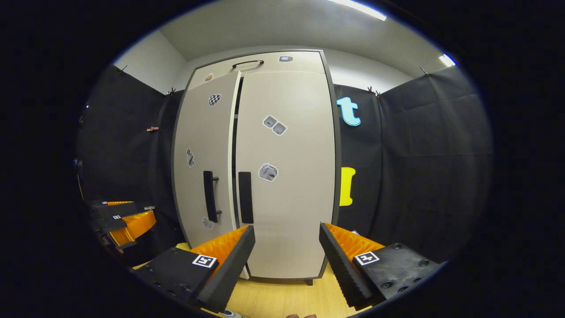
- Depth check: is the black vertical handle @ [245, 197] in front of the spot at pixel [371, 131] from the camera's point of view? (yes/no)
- Yes
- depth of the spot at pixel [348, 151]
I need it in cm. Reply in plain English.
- 96.4 cm or so.
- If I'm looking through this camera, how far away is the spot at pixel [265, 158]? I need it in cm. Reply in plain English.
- I'd estimate 31.7 cm.
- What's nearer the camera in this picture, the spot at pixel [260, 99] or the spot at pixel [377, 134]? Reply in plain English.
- That would be the spot at pixel [260, 99].
